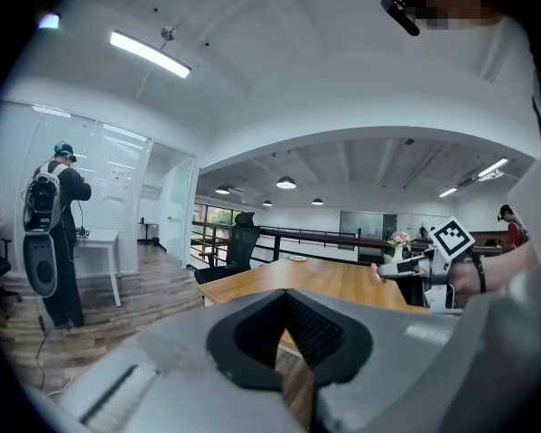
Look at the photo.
- Depth reading at the spot at pixel (400, 174)? In metres, please. A rough figure will do. Number only.
= 3.8
- Which is farther away in this picture, the spot at pixel (369, 123) or the spot at pixel (331, 248)?
= spot at pixel (331, 248)
- Please give distance of the spot at pixel (369, 123) from the spot at pixel (383, 174). In metres, please. A rough figure will do. Number only.
= 4.7
- In this picture, how far from the camera is the spot at pixel (401, 206)? In metres, please. A rough figure will do. Number only.
= 4.4
